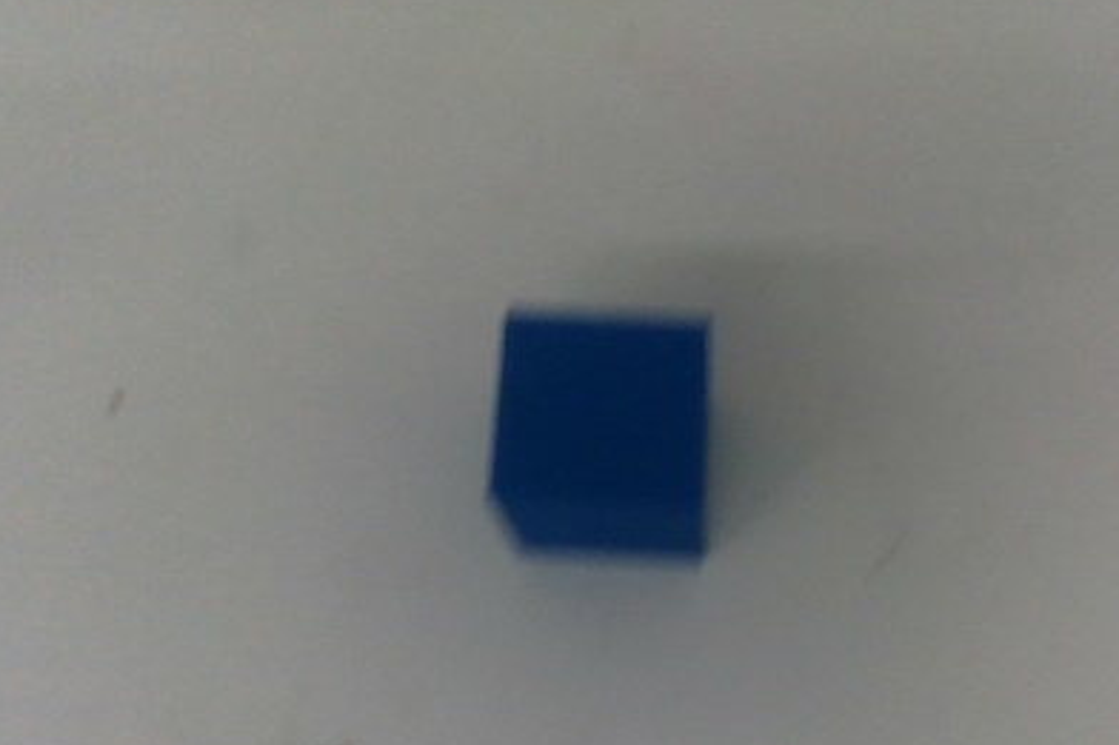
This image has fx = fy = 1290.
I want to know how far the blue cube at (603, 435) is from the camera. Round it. The blue cube at (603, 435) sits about 30 cm away.
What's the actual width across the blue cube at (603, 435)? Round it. Probably around 5 cm.
